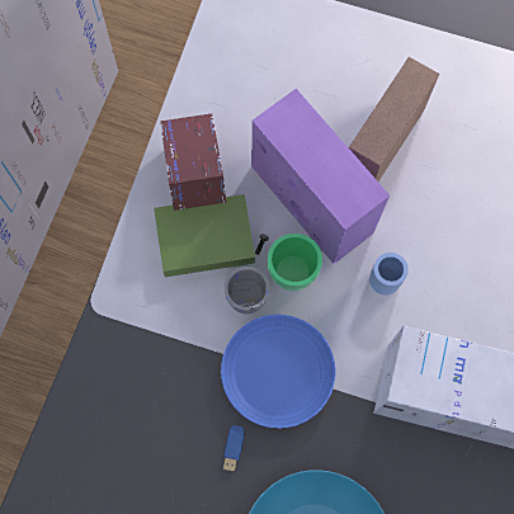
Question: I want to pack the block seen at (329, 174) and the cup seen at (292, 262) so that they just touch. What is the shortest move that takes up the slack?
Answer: 1.4 cm

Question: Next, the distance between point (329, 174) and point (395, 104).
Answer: 12.0 cm

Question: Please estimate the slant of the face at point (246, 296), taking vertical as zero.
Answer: 90°

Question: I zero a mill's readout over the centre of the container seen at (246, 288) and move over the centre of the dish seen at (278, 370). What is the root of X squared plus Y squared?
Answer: 9.2 cm

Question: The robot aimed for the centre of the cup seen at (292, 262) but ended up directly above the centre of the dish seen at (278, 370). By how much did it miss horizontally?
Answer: 11.2 cm

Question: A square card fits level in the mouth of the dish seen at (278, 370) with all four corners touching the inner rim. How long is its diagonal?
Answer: 11.8 cm

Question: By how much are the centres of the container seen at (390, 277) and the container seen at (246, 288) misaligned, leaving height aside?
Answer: 15.4 cm

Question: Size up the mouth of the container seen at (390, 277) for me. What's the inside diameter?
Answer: 2.7 cm

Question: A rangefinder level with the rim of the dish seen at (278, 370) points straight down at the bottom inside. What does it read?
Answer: 1.5 cm

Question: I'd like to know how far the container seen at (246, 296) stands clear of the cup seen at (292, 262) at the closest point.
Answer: 0.5 cm

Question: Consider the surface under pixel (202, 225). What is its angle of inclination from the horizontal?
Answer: 0°

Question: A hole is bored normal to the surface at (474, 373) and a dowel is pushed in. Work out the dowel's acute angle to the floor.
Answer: 90°

